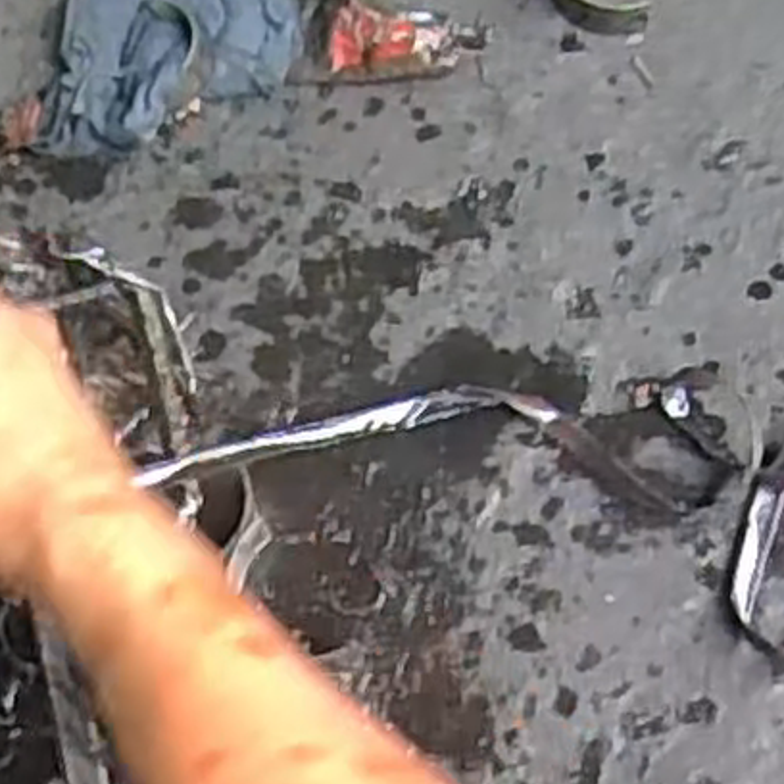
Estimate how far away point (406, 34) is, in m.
0.708
